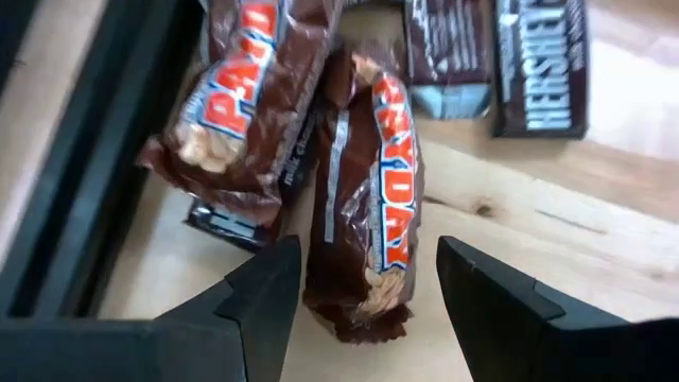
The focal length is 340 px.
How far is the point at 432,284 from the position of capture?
0.12 meters

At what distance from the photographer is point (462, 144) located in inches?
4.81

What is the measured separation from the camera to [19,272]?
0.307 ft

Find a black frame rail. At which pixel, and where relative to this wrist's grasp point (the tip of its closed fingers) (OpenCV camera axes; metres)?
(74, 159), offset (-0.086, -0.029, -0.013)

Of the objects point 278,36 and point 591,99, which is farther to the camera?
point 591,99

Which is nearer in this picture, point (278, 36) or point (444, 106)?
point (278, 36)

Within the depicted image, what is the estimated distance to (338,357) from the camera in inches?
4.56

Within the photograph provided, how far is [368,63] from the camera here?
10.0 centimetres

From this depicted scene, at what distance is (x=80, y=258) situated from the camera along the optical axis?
0.10 m

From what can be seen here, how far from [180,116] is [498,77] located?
0.10m

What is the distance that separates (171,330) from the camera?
39mm

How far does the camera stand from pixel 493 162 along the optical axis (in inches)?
4.82

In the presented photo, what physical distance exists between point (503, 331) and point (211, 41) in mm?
103

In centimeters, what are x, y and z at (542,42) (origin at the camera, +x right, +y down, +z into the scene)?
(6.9, -5.2, 11.6)

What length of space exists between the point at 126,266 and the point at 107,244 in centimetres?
1.1

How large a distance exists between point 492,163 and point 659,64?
76 millimetres

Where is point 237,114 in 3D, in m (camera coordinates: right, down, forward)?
(-0.028, -0.021, 0.091)
